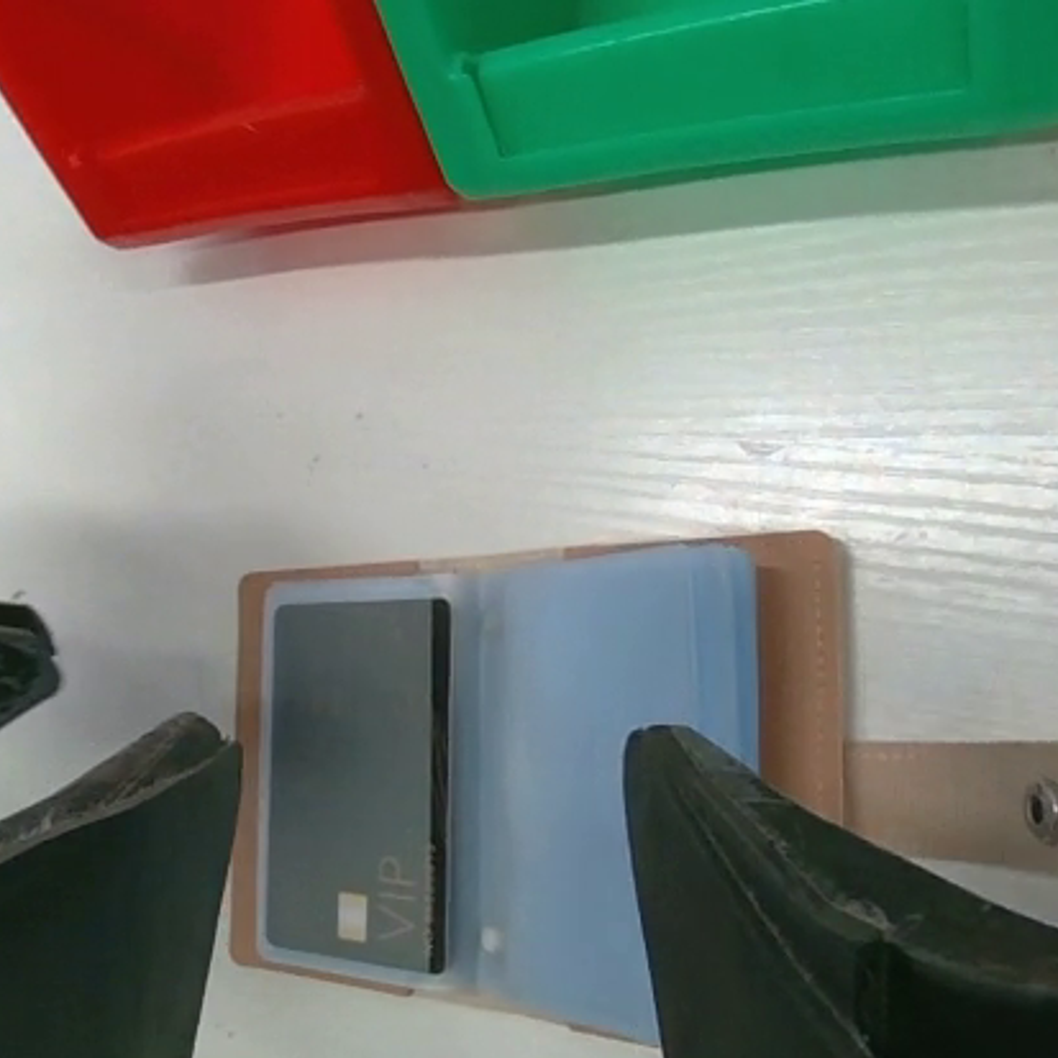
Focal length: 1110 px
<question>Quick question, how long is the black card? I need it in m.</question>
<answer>Approximately 0.085 m.</answer>
